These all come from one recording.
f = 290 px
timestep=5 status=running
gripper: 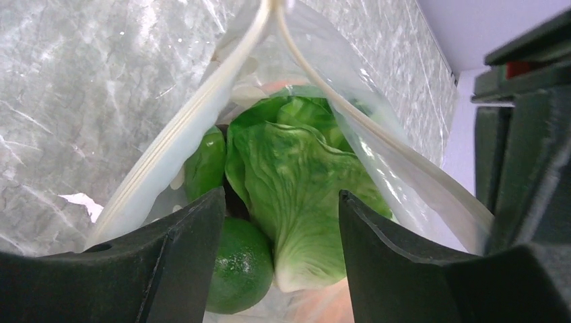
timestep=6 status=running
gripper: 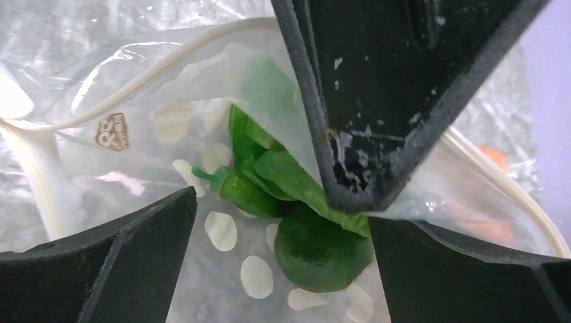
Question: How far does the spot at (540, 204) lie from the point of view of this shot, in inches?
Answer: About 18.1 inches.

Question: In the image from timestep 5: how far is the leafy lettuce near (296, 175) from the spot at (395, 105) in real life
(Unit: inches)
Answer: Roughly 14.8 inches in a straight line.

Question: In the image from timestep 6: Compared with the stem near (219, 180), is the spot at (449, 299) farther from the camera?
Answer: No.

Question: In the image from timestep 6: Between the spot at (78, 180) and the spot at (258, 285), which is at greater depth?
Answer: The spot at (258, 285) lies farther out.

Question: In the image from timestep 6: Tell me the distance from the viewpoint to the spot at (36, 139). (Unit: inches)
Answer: The depth is 7.9 inches.

